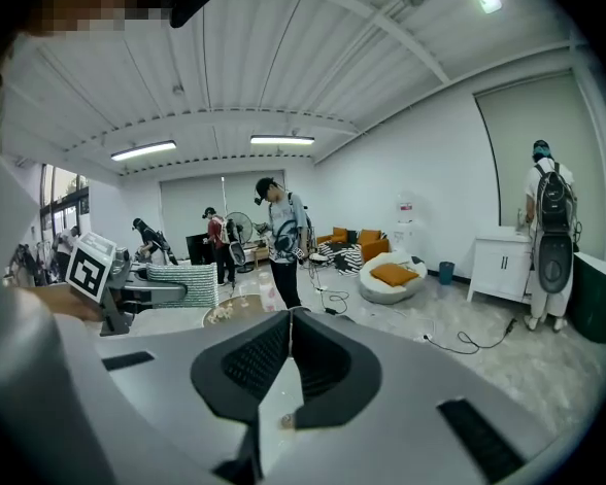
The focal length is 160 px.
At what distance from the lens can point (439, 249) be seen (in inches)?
76.55

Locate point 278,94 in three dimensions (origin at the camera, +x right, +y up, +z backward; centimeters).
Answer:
(-31.4, 206.8, -164.5)

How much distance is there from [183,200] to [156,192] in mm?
807

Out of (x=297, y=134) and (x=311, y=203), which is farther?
(x=311, y=203)

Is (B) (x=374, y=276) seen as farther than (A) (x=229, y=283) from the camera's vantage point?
No

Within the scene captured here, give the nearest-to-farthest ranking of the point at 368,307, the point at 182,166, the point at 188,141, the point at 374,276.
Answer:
the point at 368,307 → the point at 374,276 → the point at 188,141 → the point at 182,166

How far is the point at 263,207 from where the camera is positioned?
13.740 feet

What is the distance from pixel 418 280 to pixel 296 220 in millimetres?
1612

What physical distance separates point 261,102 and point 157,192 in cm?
347.1

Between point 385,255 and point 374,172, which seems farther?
point 374,172

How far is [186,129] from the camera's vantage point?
165.7cm

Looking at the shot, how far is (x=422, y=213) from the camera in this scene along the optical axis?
6.937ft

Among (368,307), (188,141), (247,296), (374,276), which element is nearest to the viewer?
(247,296)

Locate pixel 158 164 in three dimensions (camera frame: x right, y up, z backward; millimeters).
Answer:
(-3542, 1913, -2683)

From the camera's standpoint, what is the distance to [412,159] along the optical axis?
2033 mm

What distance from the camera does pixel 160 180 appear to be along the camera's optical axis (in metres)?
2.94

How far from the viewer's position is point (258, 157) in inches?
149.91

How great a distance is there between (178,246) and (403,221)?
5.03 m

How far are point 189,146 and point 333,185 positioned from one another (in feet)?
11.57

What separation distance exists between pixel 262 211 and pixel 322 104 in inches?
116.80

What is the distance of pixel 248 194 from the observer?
13.068 feet

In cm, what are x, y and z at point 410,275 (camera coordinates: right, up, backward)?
(130.5, -40.4, -167.8)

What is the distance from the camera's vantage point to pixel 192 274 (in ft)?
0.73
